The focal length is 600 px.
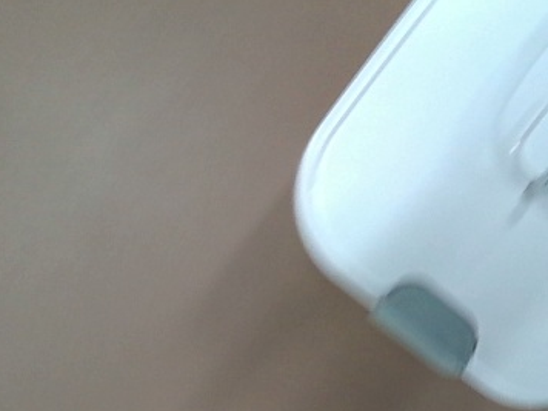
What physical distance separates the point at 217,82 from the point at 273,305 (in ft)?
0.583

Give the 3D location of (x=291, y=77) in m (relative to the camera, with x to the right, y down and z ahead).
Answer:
(0.015, -0.096, 0.471)

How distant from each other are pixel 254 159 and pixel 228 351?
155mm

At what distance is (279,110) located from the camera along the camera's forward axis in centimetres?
47.2

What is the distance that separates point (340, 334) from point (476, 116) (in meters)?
0.228

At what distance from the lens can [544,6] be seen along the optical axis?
0.333m

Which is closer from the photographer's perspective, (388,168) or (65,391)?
(388,168)

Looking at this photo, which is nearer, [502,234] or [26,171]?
[502,234]

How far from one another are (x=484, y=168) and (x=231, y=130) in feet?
0.675

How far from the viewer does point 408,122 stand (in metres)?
0.330

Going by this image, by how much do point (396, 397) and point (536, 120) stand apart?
0.887 ft

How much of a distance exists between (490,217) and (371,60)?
0.367 ft

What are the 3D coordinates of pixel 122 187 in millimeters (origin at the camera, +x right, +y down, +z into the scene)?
(-113, -13, 466)

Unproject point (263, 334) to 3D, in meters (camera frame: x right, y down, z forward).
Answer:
(-0.008, 0.106, 0.481)

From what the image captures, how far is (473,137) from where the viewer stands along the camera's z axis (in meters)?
0.333

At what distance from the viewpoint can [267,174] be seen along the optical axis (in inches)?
18.67

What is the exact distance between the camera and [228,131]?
470 mm

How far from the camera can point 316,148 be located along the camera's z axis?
32.8 centimetres

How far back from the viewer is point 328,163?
0.328m

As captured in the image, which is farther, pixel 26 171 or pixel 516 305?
pixel 26 171

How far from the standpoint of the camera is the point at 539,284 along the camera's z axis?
346mm
